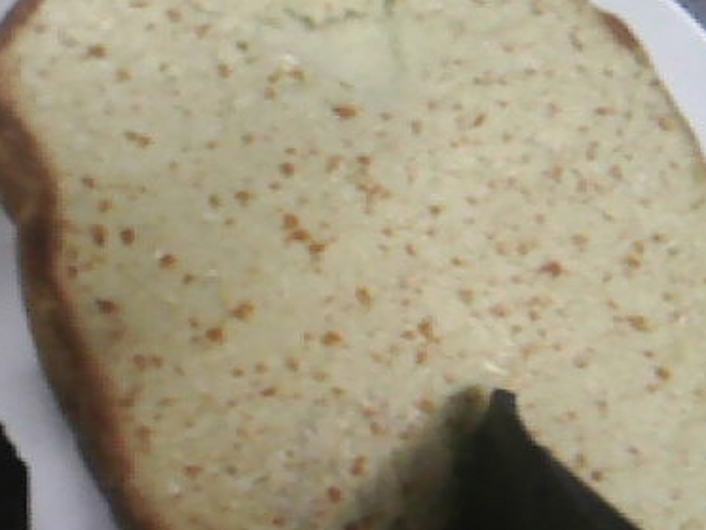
estimated depth of the spot at (95, 132) ... 12.4 centimetres
spatial distance the spot at (380, 187) to the spot at (500, 314) ... 2.5 centimetres
the spot at (131, 160) distance from lens ... 12.4 centimetres
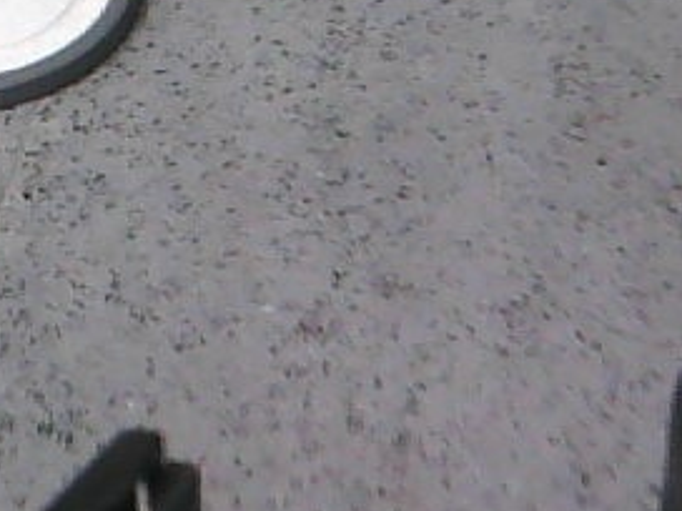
estimated depth of the spot at (211, 366) ... 29.5 centimetres
spatial distance the spot at (339, 146) to the spot at (211, 366) ... 7.3 centimetres
the spot at (339, 146) distance from lens ... 33.2 centimetres
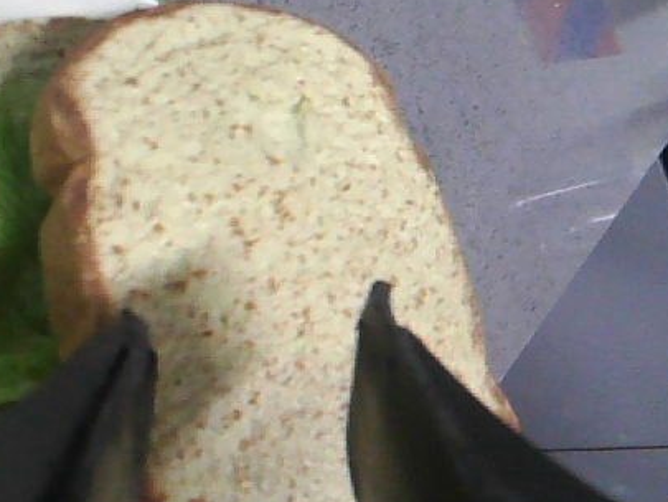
estimated depth of the spot at (398, 68) ... 36.3 centimetres
spatial distance the spot at (121, 194) to the spot at (68, 177) ... 1.1 centimetres
the spot at (121, 194) distance from lens ... 14.8 centimetres
